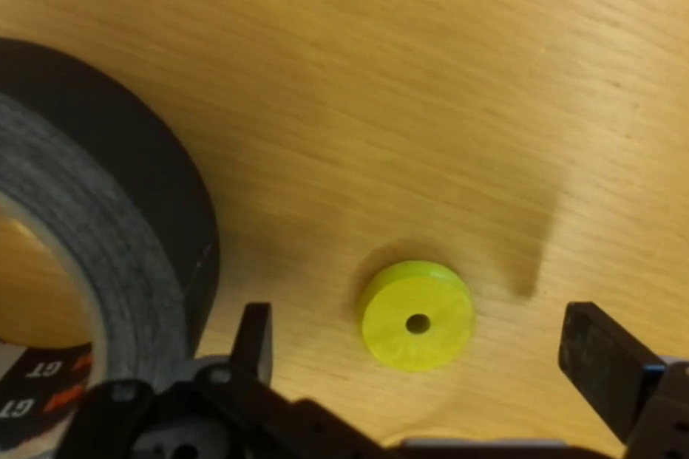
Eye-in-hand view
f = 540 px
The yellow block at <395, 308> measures 0.035 m across.
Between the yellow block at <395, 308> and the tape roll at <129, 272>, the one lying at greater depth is the yellow block.
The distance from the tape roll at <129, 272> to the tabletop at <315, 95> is 0.070 m.
